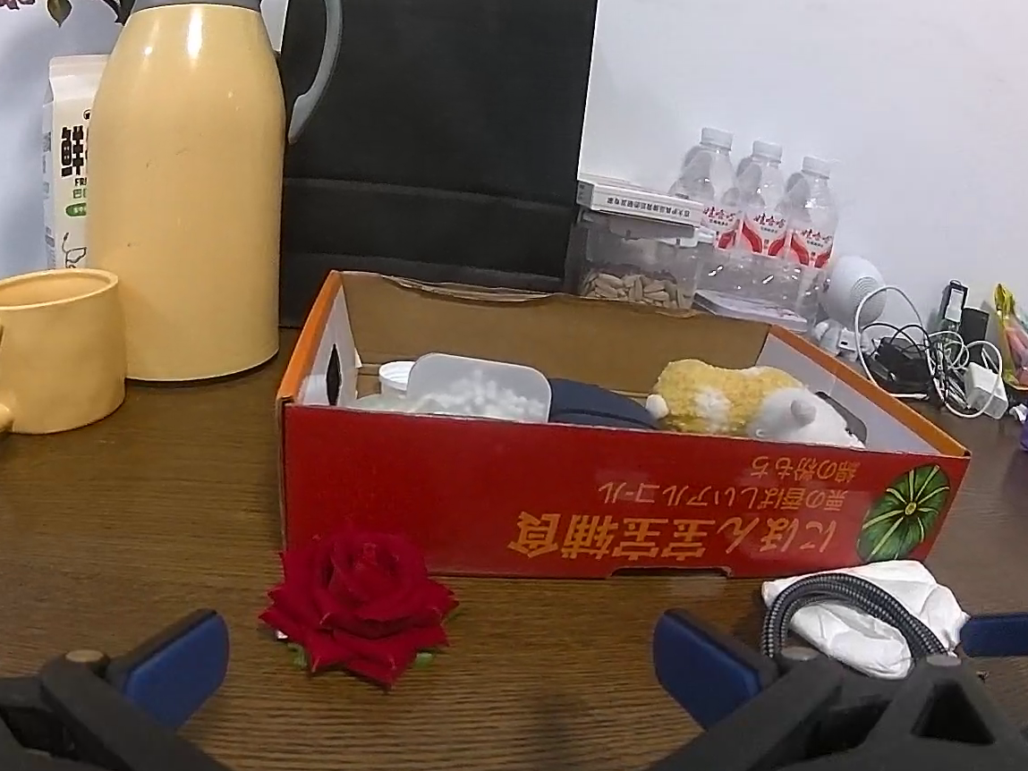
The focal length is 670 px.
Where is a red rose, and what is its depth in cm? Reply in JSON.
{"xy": [359, 610], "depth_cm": 20.0}
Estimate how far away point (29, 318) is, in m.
0.300
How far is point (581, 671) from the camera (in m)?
0.220
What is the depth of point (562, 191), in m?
0.512
